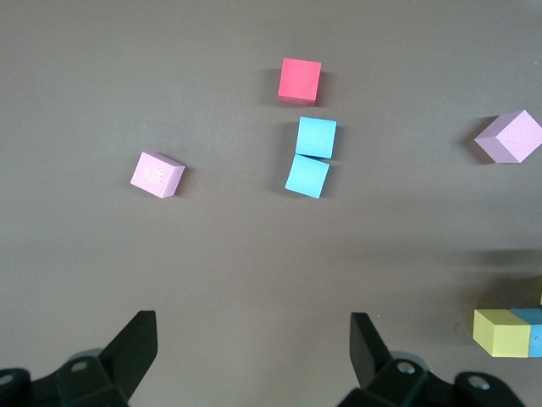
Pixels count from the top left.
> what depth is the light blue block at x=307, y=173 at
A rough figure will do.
549 millimeters
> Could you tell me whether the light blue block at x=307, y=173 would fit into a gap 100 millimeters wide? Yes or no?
yes
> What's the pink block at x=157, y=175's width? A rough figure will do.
75 millimeters
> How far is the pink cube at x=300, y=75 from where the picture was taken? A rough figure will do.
528 millimeters
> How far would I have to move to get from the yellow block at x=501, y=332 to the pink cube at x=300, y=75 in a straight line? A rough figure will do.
559 millimeters
